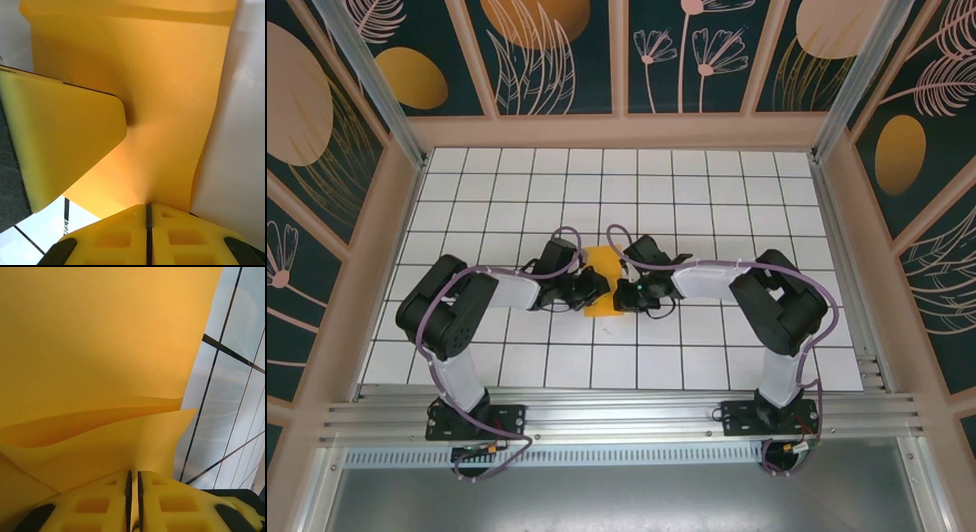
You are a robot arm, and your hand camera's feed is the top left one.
how should the end effector move to reach the sheet at (162, 110), relative to itself
No need to be exact.
Answer: right by 4 millimetres, up by 45 millimetres and forward by 6 millimetres
